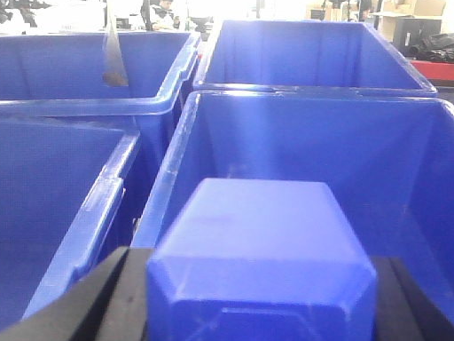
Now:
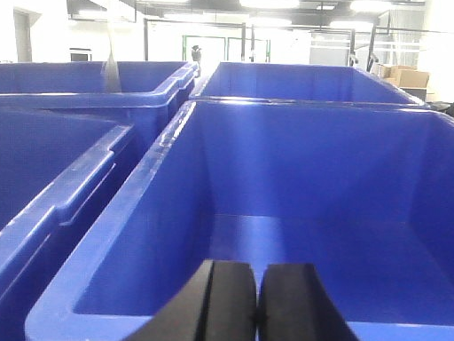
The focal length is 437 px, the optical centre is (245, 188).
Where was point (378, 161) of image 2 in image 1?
[381, 149]
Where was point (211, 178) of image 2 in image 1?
[217, 165]
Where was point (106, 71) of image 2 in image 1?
[108, 47]
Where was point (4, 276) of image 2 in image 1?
out of view
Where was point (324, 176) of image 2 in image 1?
[328, 163]
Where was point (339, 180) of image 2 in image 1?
[342, 167]
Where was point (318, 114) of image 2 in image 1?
[323, 105]
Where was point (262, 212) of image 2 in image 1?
hidden
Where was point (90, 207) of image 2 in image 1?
[105, 245]
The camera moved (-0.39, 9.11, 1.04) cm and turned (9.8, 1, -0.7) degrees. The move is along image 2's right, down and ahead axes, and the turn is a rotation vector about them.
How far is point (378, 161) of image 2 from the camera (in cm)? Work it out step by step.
In image 1: (381, 149)
Lens distortion: small
Corrected for the turn = (381, 149) rotated by (-9.8, -1, 0.7) degrees = (373, 226)
Parallax in y = 226 − 161 = 65 px
Pixels from centre = 226 − 188 = 38 px
Depth = (focal length × move down − pixels from centre × move ahead) / parallax = (437 × 9.11 − 38 × 1.04) / 65 = (3981.07 − 39.52) / 65 = 3941.55 / 65 = 60.6 cm
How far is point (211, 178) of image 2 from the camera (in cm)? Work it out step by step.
In image 1: (217, 165)
Lens distortion: small
Corrected for the turn = (217, 165) rotated by (-9.8, -1, 0.7) degrees = (209, 240)
Parallax in y = 240 − 178 = 62 px
Pixels from centre = 240 − 188 = 52 px
Depth = (focal length × move down − pixels from centre × move ahead) / parallax = (437 × 9.11 − 52 × 1.04) / 62 = (3981.07 − 54.08) / 62 = 3926.99 / 62 = 63.3 cm
